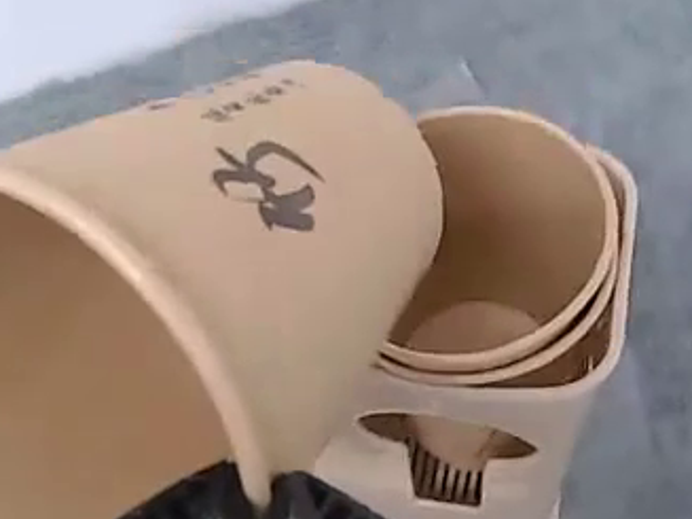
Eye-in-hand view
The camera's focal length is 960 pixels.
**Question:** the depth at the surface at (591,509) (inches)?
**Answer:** ~14.1 inches

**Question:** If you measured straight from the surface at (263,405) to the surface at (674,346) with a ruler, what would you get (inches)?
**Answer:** ~11.8 inches

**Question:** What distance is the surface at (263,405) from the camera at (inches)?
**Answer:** ~5.0 inches

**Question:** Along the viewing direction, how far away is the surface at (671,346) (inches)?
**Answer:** ~15.4 inches

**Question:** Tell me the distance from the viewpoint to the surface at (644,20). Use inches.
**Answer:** ~19.3 inches

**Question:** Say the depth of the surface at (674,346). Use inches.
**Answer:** ~15.4 inches

